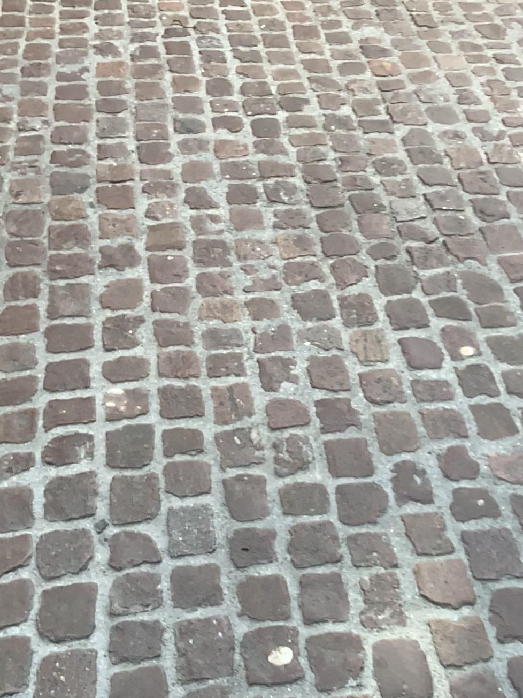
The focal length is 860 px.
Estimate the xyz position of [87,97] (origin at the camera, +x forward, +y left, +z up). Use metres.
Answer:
(2.53, 0.50, 0.72)

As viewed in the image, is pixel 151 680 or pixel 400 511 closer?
pixel 151 680

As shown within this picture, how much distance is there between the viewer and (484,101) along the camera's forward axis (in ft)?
8.66

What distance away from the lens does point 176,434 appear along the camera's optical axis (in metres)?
1.70

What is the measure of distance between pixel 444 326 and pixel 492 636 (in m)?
0.75

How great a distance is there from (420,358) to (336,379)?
7.9 inches

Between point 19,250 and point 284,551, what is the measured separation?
100 cm

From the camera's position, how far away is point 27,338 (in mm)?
1871

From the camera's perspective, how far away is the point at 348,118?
2542 mm

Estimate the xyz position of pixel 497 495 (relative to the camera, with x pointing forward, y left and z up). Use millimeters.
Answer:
(1617, -452, -281)

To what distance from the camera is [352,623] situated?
4.69ft

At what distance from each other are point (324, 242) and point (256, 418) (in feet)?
1.93

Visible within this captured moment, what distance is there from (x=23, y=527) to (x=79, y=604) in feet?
0.64

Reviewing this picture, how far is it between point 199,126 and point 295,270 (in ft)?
2.15

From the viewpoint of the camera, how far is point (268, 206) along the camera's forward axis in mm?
2220

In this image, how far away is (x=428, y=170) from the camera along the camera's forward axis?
7.78 ft

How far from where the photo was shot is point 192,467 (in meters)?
1.65

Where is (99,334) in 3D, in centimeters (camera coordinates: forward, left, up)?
(188, 35, 3)

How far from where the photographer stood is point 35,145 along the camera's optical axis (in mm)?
2345
